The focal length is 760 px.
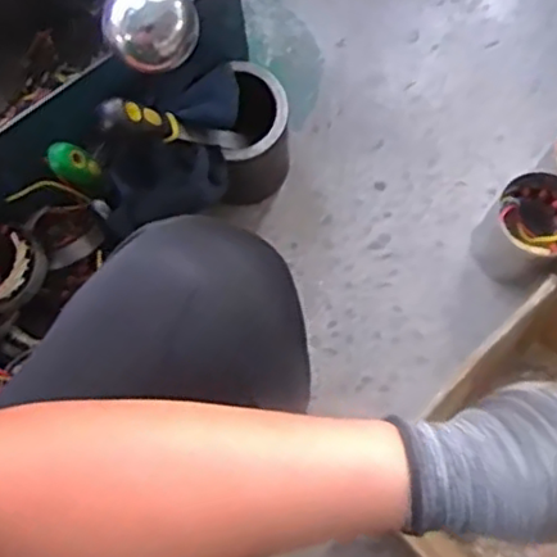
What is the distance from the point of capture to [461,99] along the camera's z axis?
94.4cm

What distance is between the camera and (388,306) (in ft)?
2.927

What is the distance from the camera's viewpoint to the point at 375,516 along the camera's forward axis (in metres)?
0.399

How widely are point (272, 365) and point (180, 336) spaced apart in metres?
0.066

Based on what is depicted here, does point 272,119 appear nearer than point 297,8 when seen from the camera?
Yes

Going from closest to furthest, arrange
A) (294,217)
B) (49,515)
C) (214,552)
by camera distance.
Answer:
(49,515) → (214,552) → (294,217)

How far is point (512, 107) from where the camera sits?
944 millimetres

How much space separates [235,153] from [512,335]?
0.380 metres

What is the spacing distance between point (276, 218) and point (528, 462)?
21.55 inches

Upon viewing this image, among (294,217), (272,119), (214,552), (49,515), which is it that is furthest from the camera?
(294,217)

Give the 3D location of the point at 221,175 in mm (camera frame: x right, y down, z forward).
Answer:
(-57, -104, 758)

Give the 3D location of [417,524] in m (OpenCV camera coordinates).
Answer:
(0.072, 0.126, 0.398)

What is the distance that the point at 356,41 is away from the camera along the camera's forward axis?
96.2cm

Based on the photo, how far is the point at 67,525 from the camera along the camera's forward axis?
1.143 ft

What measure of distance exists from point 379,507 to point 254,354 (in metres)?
0.112

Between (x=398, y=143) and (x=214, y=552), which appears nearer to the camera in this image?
(x=214, y=552)

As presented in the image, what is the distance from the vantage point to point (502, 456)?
41.0 centimetres

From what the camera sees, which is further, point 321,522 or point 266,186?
point 266,186

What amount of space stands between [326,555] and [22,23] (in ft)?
2.000

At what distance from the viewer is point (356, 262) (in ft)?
2.956

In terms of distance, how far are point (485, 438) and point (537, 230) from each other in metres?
0.467

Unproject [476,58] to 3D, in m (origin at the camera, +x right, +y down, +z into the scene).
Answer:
(0.254, -0.281, 0.956)

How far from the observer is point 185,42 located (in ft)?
0.775
